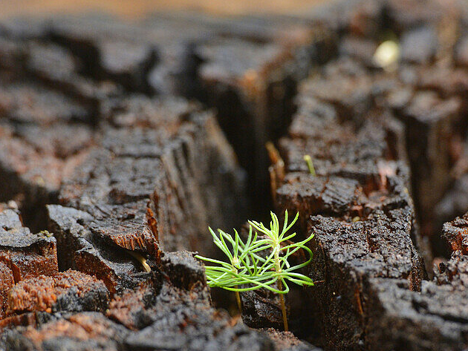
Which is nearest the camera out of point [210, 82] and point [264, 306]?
Point [264, 306]
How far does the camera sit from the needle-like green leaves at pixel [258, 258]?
23.6 centimeters
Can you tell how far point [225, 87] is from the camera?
31.6 centimeters
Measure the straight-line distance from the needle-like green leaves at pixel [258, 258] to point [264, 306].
1.4 centimeters
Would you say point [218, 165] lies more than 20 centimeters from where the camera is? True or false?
True
